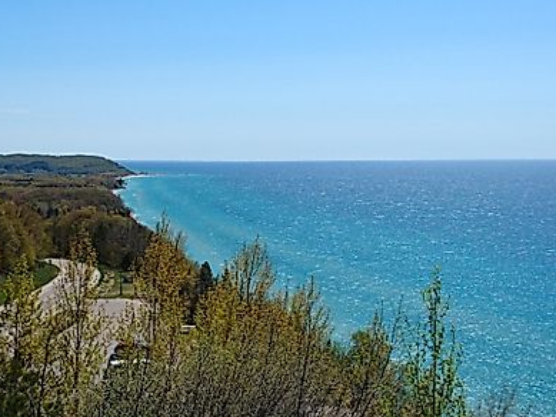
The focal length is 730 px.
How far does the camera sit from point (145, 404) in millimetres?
11627

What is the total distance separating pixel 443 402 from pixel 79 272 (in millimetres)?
13648

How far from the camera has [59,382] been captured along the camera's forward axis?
15576mm

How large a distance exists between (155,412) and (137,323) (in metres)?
5.57

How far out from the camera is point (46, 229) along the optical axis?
56033mm

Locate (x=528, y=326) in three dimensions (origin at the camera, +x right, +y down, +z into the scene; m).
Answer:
(14.45, 6.94, 45.51)

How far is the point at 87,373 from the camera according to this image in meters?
15.8

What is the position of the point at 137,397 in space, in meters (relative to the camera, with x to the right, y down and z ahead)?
(-2.29, 3.10, 11.79)

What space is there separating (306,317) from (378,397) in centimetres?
376

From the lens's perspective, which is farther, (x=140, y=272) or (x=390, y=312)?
(x=390, y=312)

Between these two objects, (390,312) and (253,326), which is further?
(390,312)

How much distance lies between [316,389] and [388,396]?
20.4 ft

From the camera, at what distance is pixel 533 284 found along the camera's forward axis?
60.6m

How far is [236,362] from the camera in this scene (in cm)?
1280

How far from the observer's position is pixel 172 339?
16775mm

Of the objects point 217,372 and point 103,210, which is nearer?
point 217,372

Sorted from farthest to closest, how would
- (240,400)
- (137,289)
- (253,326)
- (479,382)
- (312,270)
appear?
(312,270) → (479,382) → (137,289) → (253,326) → (240,400)

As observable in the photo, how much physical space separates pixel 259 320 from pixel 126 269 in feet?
110

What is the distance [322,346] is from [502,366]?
22726 millimetres

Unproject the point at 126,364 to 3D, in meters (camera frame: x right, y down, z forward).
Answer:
(-2.82, 2.92, 13.40)

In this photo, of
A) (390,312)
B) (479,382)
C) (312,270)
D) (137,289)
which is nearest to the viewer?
(137,289)

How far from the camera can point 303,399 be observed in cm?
1250

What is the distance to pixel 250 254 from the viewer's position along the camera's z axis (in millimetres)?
18026
